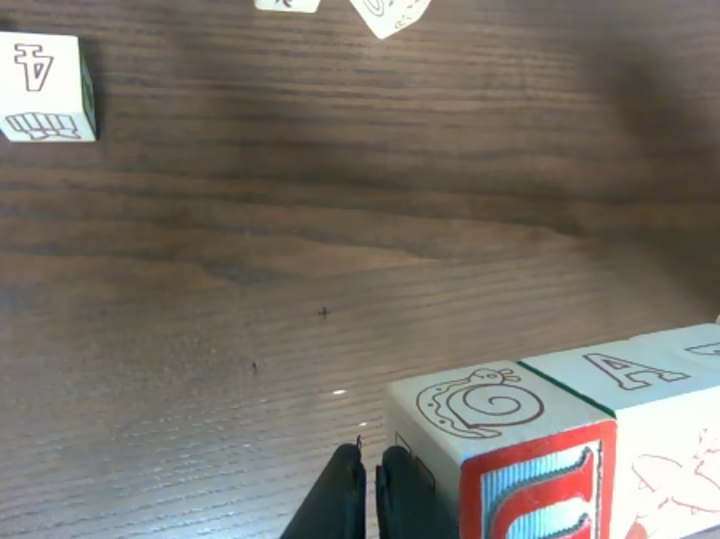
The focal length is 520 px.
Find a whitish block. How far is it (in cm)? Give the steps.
Position in the image: (34, 69)
Edge pixels: (36, 34), (36, 141)
Span in pixels = 141 - 34 = 107 px
Physical span ≈ 3.8 cm
Distance = focal length · physical span / span in pixels = 520 · 3.8 / 107 = 18.5 cm
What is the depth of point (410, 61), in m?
0.265
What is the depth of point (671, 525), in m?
0.093
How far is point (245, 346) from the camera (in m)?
0.217
